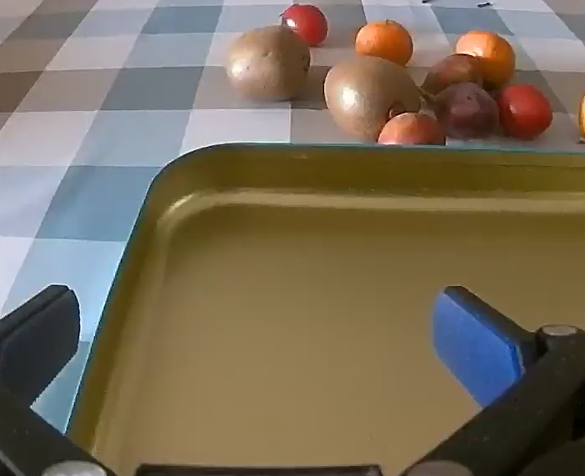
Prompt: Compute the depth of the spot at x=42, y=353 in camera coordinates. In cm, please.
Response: 11.5 centimeters

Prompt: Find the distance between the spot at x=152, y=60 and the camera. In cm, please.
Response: 46.1 centimeters

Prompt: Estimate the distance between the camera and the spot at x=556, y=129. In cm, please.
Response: 38.5 centimeters

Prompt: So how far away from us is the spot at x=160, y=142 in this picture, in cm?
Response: 37.2 centimeters

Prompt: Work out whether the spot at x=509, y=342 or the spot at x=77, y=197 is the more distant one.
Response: The spot at x=77, y=197

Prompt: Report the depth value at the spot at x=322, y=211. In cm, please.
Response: 31.9 centimeters

